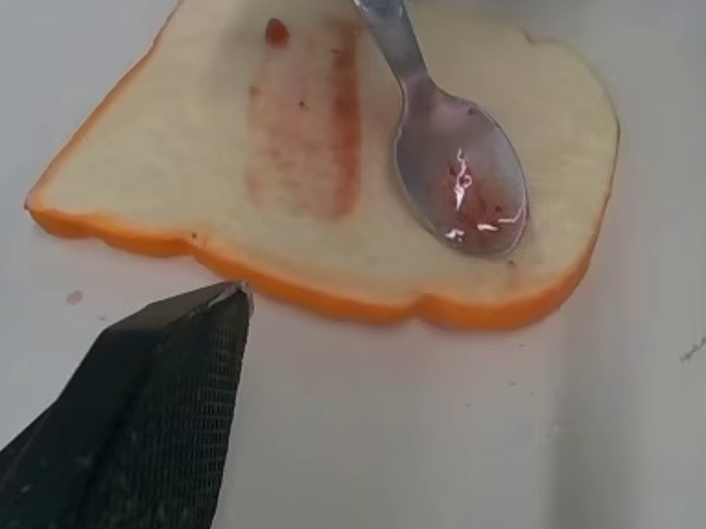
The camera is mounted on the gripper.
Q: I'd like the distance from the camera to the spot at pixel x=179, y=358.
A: Around 3.2 inches.
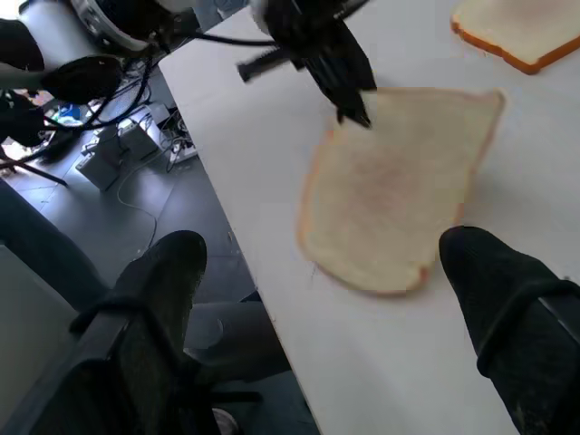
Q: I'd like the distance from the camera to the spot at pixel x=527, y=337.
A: Around 2.6 inches.
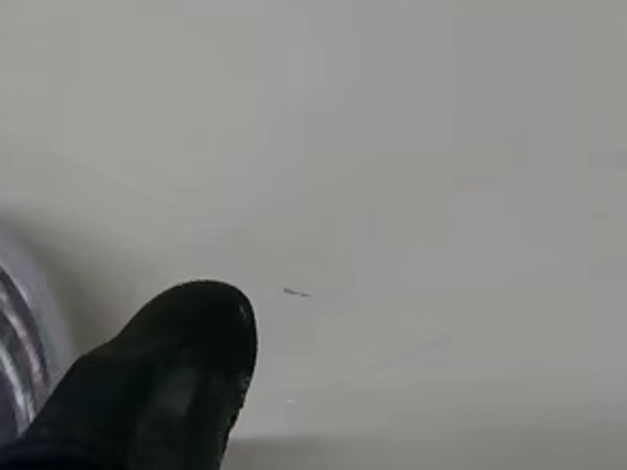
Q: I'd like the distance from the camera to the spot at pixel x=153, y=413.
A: Around 2.9 inches.
